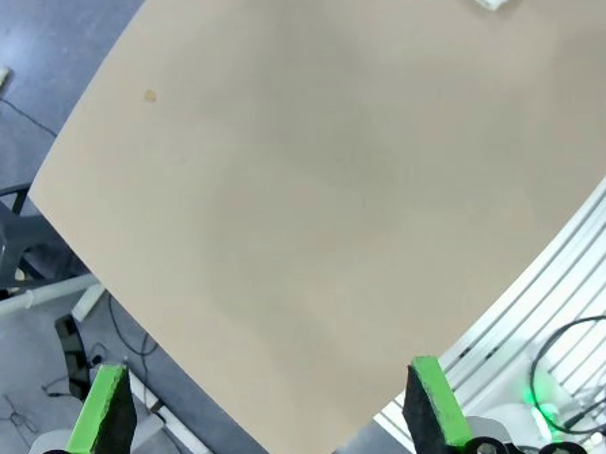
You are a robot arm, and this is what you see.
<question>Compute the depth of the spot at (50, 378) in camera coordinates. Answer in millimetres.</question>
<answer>That's 1886 mm.</answer>
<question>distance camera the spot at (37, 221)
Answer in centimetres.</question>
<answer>That's 146.9 cm.</answer>
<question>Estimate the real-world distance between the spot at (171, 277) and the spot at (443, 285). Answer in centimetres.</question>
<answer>About 35.0 cm apart.</answer>
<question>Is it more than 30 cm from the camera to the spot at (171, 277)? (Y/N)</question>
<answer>Y</answer>
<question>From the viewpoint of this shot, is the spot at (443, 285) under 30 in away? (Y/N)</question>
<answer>Y</answer>
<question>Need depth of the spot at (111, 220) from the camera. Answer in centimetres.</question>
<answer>About 66.1 cm from the camera.</answer>
